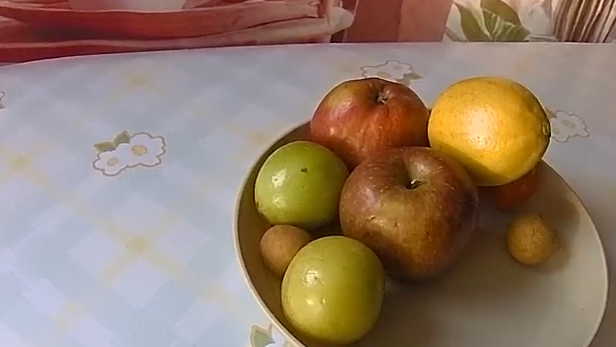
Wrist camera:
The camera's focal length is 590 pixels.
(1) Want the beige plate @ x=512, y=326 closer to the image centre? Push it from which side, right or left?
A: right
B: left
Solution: A
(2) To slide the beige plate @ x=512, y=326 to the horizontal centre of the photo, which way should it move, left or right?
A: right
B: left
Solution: B
